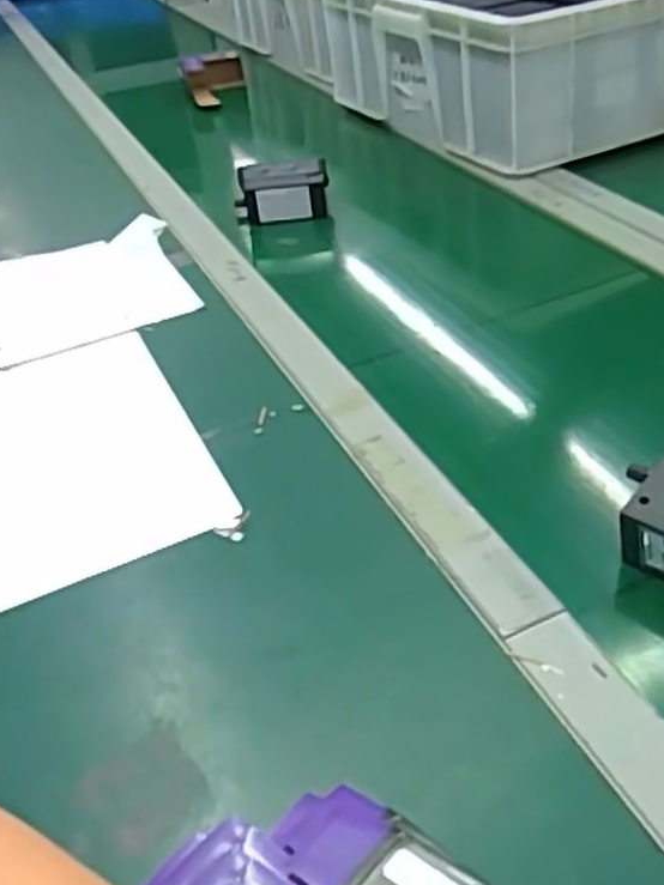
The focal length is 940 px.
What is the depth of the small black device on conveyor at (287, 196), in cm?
97.9
